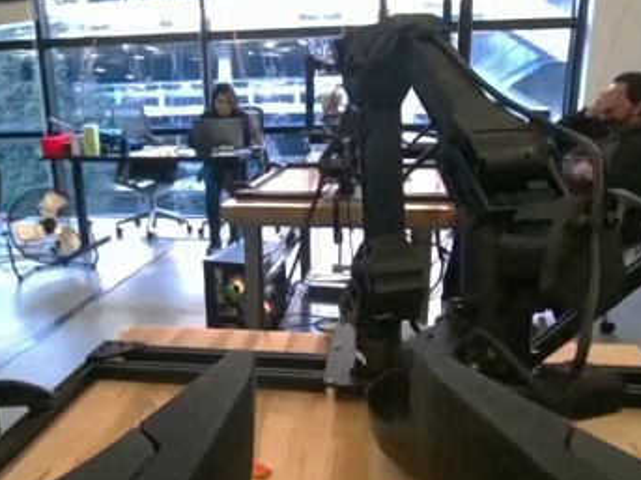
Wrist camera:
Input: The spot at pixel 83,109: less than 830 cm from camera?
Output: Yes
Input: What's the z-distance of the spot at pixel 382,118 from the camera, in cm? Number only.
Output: 60.5
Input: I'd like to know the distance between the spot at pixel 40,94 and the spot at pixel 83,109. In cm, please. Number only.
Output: 36.4
